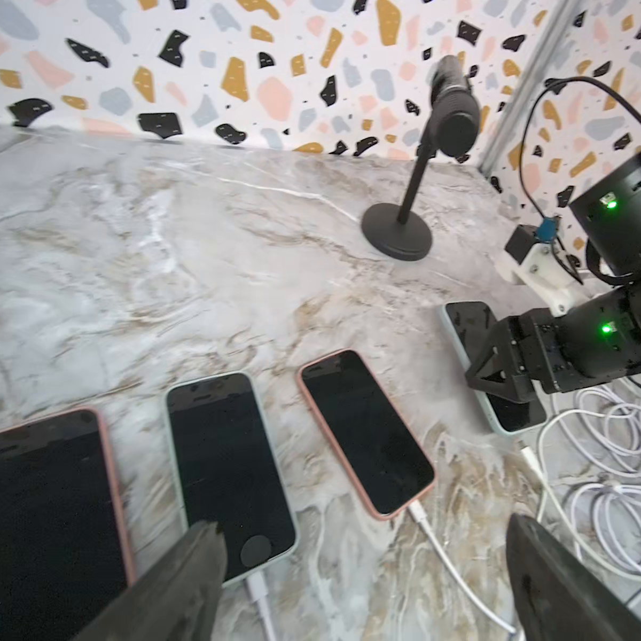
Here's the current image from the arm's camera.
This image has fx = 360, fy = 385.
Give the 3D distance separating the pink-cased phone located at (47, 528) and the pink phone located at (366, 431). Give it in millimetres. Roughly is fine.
Looks like 227mm.
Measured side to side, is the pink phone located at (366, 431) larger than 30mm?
yes
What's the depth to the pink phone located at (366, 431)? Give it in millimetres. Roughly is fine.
The camera is 327mm from the pink phone located at (366, 431).
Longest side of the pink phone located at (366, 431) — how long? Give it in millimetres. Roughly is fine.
Around 147mm long.
